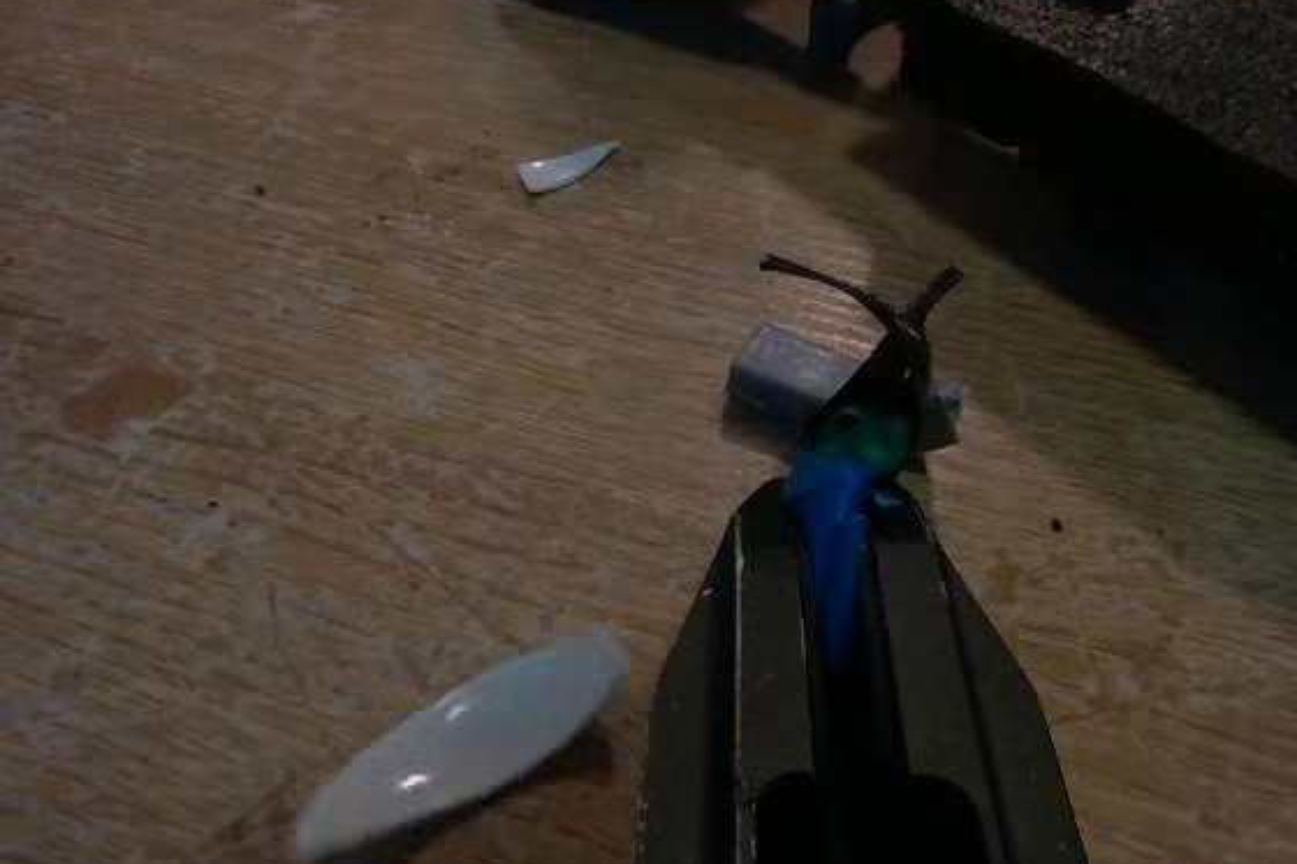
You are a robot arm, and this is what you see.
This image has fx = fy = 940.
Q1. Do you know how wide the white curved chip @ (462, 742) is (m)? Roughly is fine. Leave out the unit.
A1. 0.01

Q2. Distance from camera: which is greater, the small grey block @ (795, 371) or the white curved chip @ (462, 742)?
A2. small grey block

